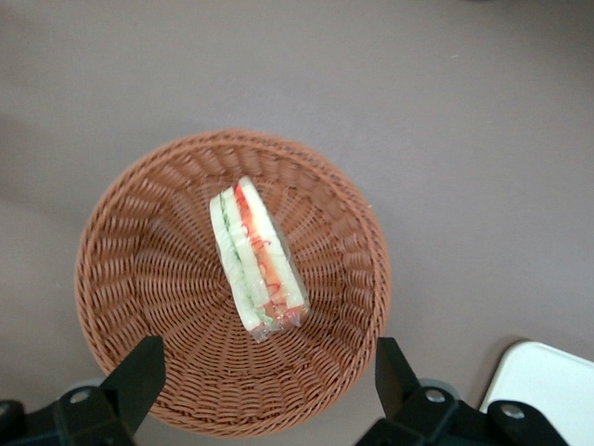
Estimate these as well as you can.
Q1. To set a cup down as far from the tray @ (547, 381) as possible, which side of the image should it go on, right or left?
A) right B) left
A1. B

Q2. Does the part of the basket @ (138, 279) fall inside the right half of the frame?
A) no B) yes
A2. A

